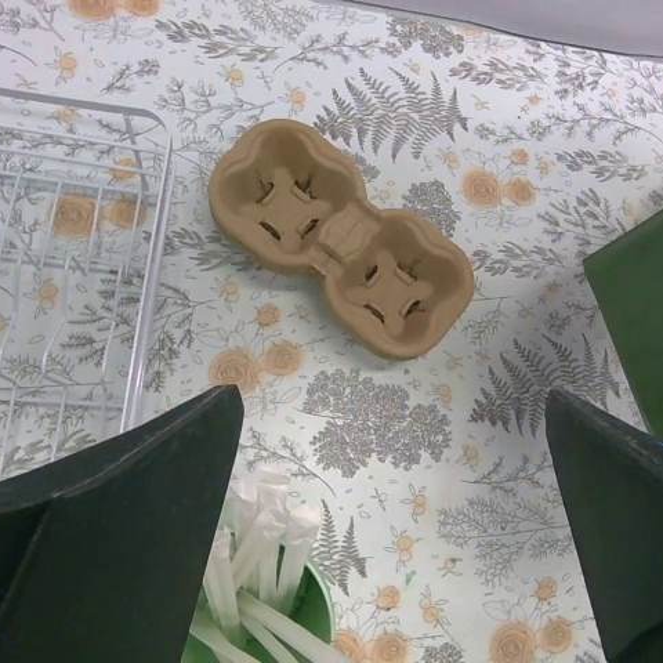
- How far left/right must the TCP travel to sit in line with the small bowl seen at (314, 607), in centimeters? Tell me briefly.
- Just about 4.4 centimeters to the left.
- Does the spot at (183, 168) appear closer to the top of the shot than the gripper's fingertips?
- Yes.
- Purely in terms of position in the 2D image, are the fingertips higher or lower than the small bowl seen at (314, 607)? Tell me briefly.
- The fingertips are higher in the 2D image.
